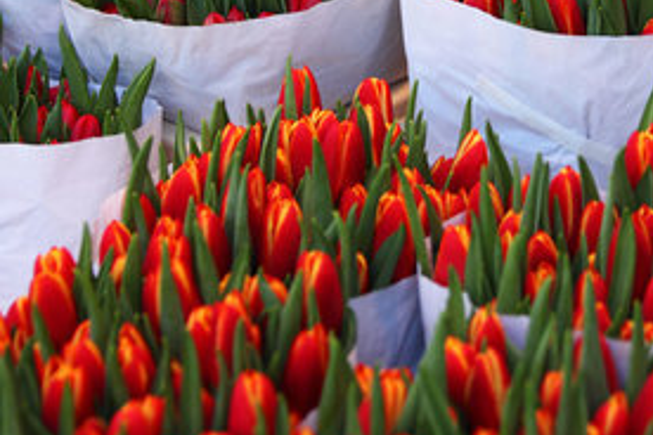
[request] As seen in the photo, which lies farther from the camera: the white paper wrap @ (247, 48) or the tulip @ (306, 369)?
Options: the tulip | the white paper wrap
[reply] the white paper wrap
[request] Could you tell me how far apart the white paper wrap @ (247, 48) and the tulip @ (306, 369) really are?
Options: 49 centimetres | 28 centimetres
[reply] 49 centimetres
